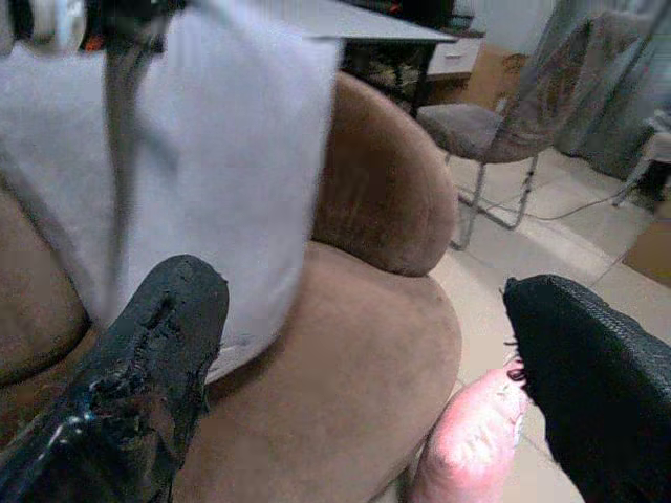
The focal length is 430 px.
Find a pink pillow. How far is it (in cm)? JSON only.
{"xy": [467, 445], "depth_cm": 59.4}
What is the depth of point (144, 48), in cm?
33.6
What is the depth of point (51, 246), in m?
0.497
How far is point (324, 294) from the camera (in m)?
0.739
